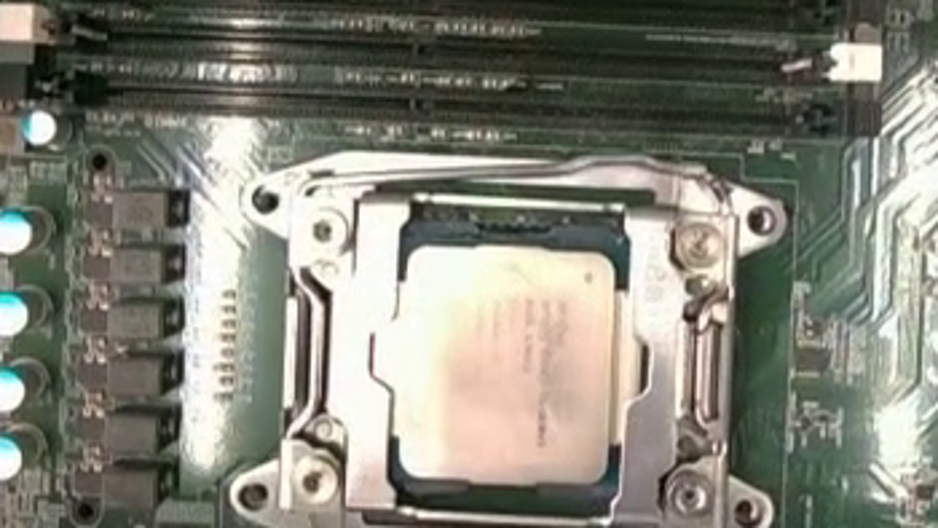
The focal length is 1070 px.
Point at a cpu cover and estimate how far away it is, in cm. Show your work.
Position in the image: (698, 371)
Edge pixels: (285, 355), (733, 364)
Apparent size = √((733 − 285)² + (364 − 355)²) = 448 px
Actual size ≈ 8.3 cm
Distance = focal length × actual size / apparent size = 1070 × 8.3 / 448 = 19.8 cm
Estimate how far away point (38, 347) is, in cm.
19.9
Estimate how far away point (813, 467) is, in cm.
20.4
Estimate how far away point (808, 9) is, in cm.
19.4
